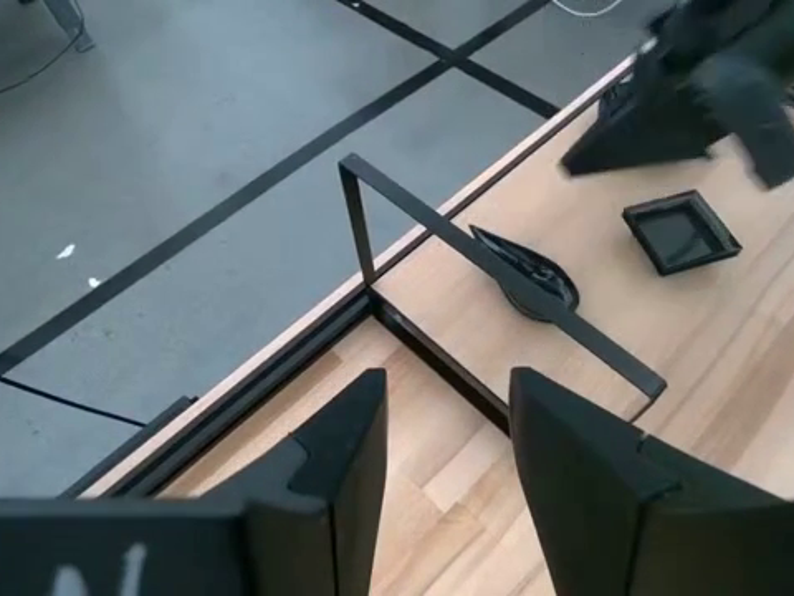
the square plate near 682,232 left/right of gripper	Right.
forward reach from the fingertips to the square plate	302 mm.
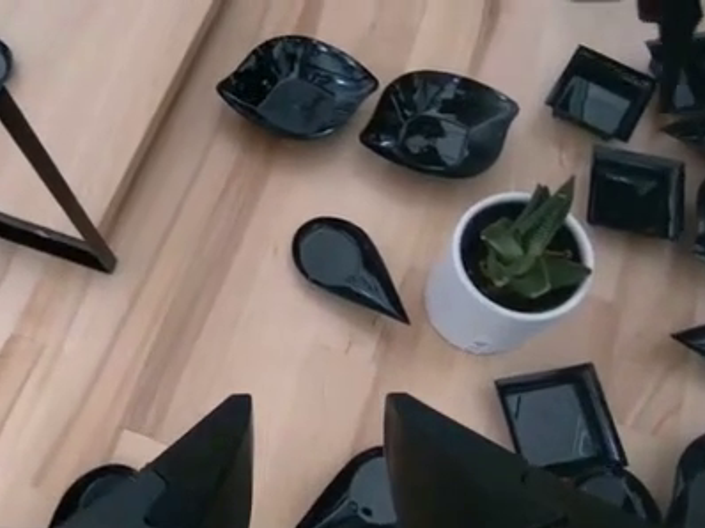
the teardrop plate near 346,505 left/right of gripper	Right.
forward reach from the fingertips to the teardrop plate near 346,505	173 mm.
